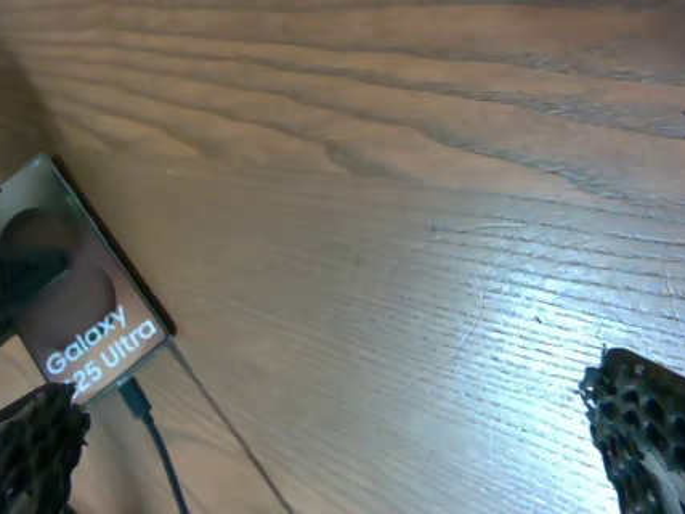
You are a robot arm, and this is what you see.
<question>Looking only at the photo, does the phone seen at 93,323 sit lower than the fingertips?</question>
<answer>no</answer>
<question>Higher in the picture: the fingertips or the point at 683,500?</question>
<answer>the fingertips</answer>
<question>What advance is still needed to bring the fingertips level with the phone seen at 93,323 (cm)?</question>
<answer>19.6</answer>
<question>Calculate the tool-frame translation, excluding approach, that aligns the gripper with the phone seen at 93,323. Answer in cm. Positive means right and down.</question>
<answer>(-14.0, 12.1)</answer>
